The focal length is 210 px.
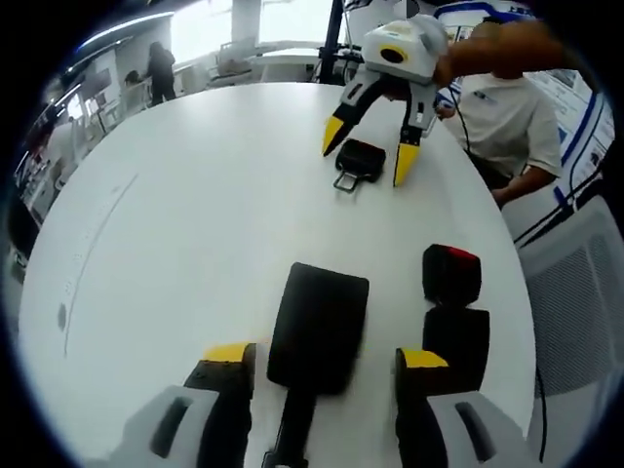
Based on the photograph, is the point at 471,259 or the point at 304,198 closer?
the point at 471,259

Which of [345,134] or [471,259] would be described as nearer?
[471,259]

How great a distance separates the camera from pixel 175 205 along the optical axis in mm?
179

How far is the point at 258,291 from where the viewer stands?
144mm

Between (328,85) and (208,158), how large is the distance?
424 millimetres

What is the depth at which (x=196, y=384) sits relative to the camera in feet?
0.20

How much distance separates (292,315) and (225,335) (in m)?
0.06

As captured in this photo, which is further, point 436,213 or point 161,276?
point 436,213

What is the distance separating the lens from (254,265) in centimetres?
15.4

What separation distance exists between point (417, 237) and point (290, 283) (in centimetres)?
13.2

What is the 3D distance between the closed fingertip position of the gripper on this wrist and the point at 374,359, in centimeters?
3.9

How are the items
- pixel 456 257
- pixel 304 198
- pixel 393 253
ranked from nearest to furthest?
pixel 456 257 < pixel 393 253 < pixel 304 198

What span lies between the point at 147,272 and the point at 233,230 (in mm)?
95

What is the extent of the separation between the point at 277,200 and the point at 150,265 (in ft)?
0.46

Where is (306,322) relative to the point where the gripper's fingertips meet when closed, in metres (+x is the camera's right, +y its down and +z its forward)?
(-0.011, -0.019, -0.009)

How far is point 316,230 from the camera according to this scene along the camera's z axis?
17.5cm

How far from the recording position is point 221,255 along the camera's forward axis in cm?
15.5

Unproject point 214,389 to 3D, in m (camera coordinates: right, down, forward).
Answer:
(-0.042, 0.055, 0.060)

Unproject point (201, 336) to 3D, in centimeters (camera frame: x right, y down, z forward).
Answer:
(-8.6, 6.3, 12.1)

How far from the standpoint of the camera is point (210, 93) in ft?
1.30

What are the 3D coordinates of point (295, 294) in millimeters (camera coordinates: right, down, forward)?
(-14, 25, 113)

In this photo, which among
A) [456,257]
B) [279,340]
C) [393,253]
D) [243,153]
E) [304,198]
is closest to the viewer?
[279,340]

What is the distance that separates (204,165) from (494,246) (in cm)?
38.0

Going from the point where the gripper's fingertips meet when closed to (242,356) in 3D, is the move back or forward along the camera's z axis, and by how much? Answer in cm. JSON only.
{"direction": "back", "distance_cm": 2.8}

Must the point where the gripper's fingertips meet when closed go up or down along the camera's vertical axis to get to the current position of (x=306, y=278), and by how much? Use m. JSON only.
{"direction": "up", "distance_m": 0.042}

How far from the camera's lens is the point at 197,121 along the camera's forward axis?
28.8 cm

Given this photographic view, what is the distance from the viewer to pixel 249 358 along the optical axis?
9.3cm
